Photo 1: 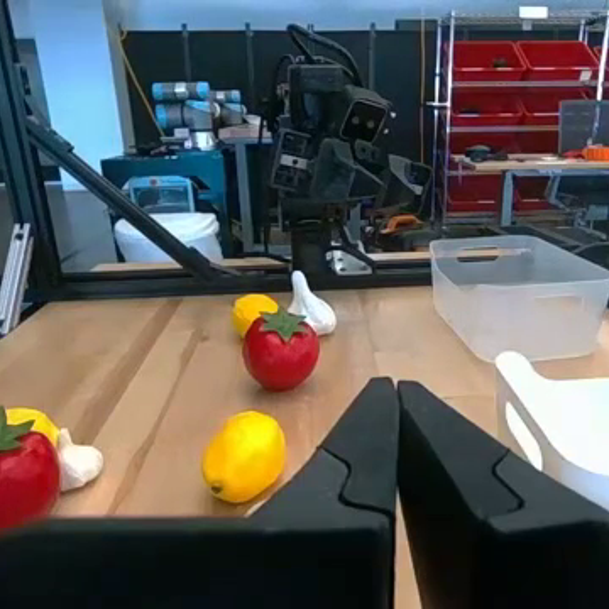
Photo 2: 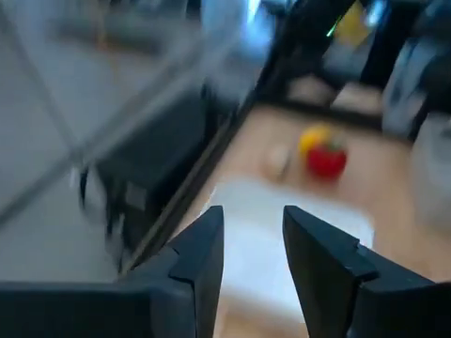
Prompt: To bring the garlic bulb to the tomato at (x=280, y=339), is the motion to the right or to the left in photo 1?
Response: Right

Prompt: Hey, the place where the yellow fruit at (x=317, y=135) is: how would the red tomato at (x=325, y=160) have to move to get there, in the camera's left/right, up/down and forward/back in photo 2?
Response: Left: 0.2 in; up: 1.7 in; forward: 1.2 in

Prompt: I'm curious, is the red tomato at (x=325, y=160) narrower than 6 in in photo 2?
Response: Yes

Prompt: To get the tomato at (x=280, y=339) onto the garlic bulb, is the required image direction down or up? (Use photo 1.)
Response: Down

